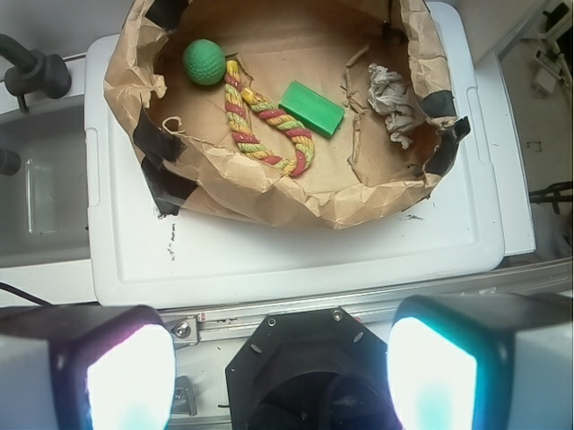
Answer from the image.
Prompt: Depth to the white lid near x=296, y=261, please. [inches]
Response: 11.8 in

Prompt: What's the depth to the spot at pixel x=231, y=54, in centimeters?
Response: 30.0 cm

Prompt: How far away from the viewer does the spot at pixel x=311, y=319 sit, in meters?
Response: 0.288 m

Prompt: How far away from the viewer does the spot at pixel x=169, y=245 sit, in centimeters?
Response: 30.6 cm

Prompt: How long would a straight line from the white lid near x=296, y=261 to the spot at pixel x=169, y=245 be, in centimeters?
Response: 13.2 cm

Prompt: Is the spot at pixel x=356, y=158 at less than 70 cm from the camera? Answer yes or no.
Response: Yes

